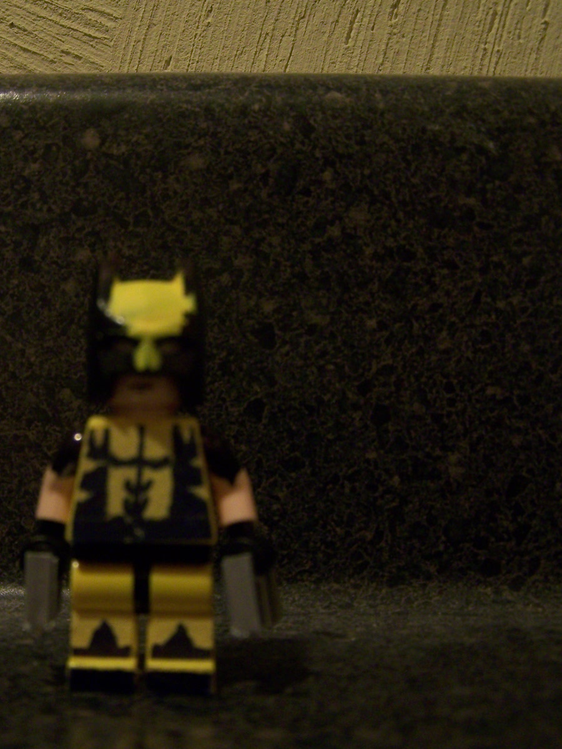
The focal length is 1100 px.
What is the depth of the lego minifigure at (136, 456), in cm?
12.0
